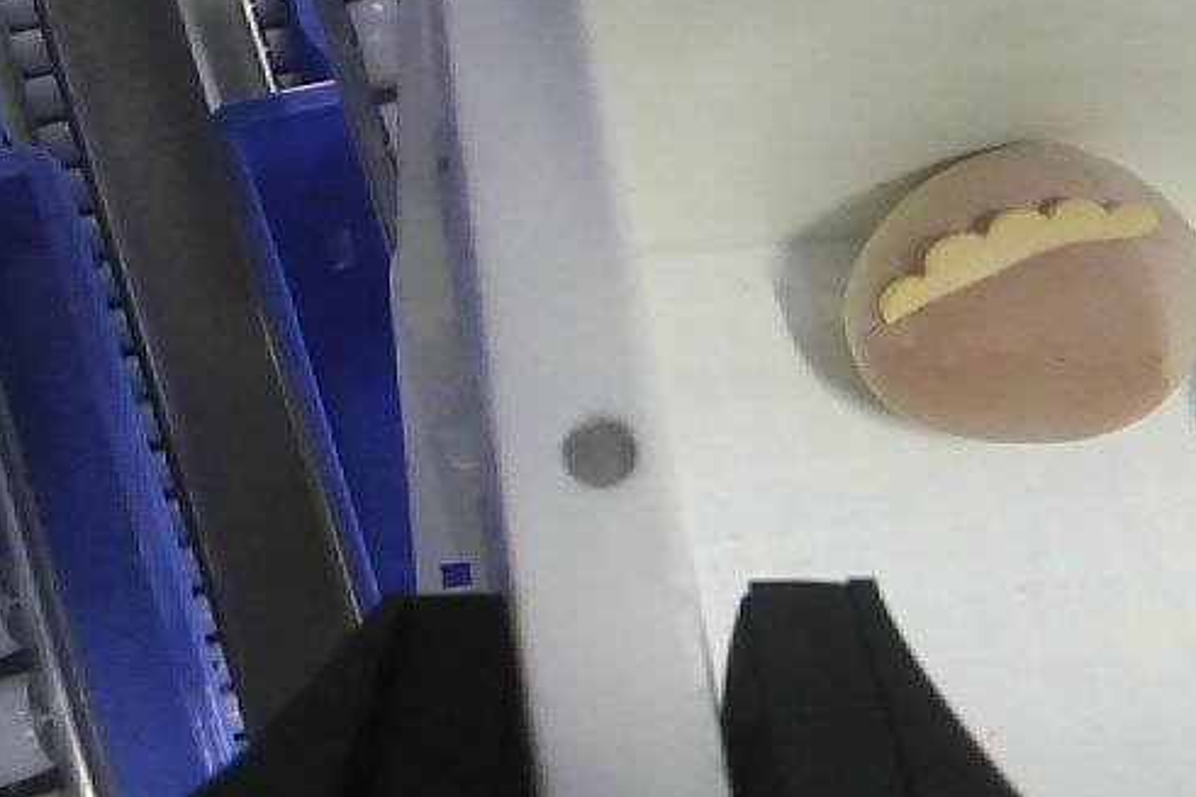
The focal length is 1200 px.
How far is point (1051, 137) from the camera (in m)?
0.311
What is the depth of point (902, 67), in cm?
27.0
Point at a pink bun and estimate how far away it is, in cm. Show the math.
Position in the image: (1026, 296)
Edges: (1024, 142), (1024, 442)
Size in pixels = 442 - 142 = 300 px
True size ≈ 7.7 cm
Distance from the camera = focal length · true size / size in pixels = 1200 · 7.7 / 300 = 30.8 cm
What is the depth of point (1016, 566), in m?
0.328
